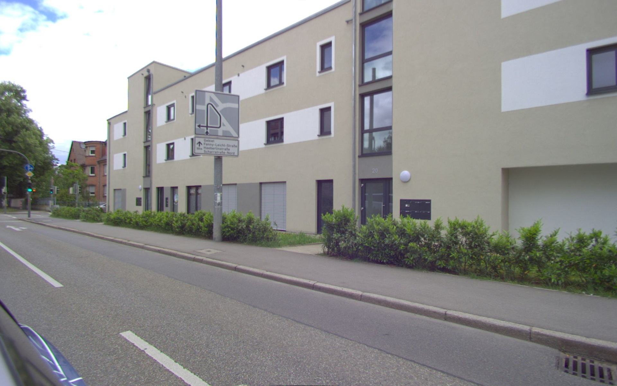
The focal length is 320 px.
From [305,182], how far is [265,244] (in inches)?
208

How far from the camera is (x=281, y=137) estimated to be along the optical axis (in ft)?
65.1

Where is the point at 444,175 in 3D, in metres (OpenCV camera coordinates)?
(4.81, -0.55, 10.92)

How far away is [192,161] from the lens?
71.7 feet

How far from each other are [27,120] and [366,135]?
54335mm

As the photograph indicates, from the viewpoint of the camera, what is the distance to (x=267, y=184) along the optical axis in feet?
55.9

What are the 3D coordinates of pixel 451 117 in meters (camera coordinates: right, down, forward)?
(4.96, -2.44, 10.79)

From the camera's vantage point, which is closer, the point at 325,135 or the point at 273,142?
the point at 325,135

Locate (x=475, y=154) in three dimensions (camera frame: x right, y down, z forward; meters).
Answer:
(5.52, -1.15, 10.29)

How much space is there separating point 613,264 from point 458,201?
18.7 feet

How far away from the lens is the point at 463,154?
34.7 feet

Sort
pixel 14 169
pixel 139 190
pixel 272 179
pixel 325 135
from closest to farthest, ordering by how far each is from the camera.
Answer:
pixel 325 135
pixel 272 179
pixel 139 190
pixel 14 169

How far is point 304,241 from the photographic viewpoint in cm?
1080

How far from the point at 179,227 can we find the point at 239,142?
4628 millimetres

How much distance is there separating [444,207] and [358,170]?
11.9ft

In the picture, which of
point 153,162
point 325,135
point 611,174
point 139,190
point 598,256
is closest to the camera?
point 598,256

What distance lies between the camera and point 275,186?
16560 millimetres

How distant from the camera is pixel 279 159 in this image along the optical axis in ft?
53.3

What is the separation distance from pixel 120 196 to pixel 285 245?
2616 centimetres

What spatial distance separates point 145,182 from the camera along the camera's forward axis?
26.8 meters

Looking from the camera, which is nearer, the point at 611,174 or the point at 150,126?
the point at 611,174

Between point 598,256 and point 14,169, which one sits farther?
point 14,169

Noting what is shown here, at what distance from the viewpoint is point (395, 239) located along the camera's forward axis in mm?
6866
